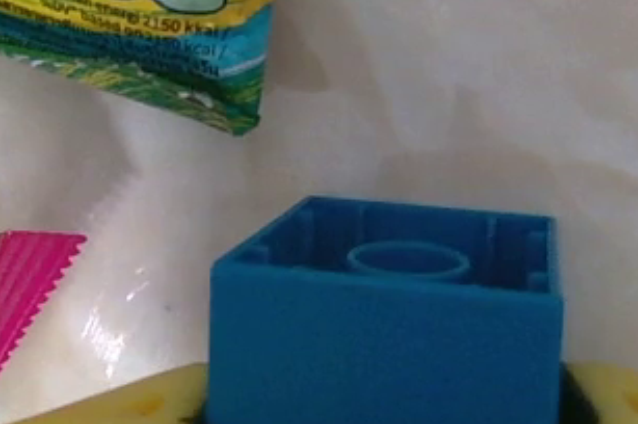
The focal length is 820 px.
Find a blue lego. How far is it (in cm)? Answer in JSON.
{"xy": [385, 335], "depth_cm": 7.1}
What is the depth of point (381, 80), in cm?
10.3
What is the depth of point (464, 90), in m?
0.101
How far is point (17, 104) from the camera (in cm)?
11.2
